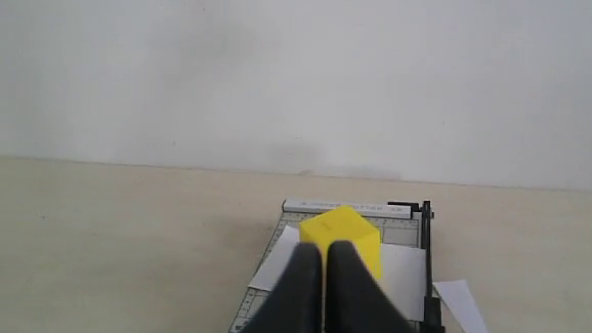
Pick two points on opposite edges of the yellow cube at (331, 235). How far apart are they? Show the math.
Physical size ≈ 8.4 cm
Opposite edges: (299, 228), (380, 247)
Apparent size = √((380 − 299)² + (247 − 228)²) = 83 px
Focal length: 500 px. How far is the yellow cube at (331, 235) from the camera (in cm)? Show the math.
Distance from the camera = focal length × physical size / apparent size = 500 × 8.4 / 83 = 50.6 cm
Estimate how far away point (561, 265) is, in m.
0.589
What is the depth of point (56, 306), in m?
0.583
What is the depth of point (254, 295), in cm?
52.4
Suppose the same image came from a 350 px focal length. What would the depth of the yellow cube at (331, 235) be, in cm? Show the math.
Distance from the camera = focal length × physical size / apparent size = 350 × 8.4 / 83 = 35.4 cm
